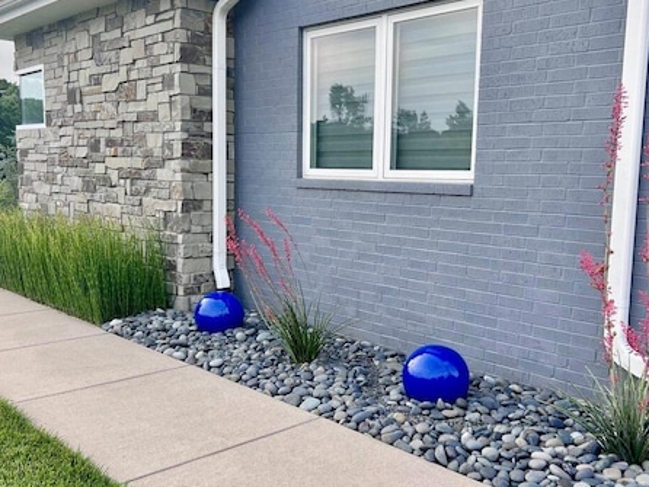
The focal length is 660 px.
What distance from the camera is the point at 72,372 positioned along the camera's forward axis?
14.0 ft

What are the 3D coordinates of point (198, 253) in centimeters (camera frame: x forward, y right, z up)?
(577, -109, -9)

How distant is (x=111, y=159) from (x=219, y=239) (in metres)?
1.56

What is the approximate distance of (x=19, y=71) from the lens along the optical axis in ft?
26.7

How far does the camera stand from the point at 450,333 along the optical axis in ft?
14.2

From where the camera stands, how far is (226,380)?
420 centimetres

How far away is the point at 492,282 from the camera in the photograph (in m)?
4.06

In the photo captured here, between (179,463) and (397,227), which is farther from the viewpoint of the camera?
(397,227)

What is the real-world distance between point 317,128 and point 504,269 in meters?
2.03

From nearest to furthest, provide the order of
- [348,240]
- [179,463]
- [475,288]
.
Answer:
[179,463] < [475,288] < [348,240]

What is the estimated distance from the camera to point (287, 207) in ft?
17.9

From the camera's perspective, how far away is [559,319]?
12.2ft

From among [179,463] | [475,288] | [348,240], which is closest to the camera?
[179,463]

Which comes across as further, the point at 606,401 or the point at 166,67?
the point at 166,67

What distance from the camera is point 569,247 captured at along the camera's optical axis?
3.66 metres

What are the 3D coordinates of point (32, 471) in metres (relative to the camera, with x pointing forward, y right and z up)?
(2.80, -1.23, -0.96)

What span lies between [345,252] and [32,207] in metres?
4.96

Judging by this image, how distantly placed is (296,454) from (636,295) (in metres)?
1.95

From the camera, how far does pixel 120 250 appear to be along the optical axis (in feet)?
18.8

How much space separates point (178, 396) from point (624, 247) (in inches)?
103

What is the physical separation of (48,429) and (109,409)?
364mm

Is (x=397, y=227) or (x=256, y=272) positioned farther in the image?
(x=256, y=272)

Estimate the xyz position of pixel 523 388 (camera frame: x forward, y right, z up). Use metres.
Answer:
(3.87, 1.19, -0.87)
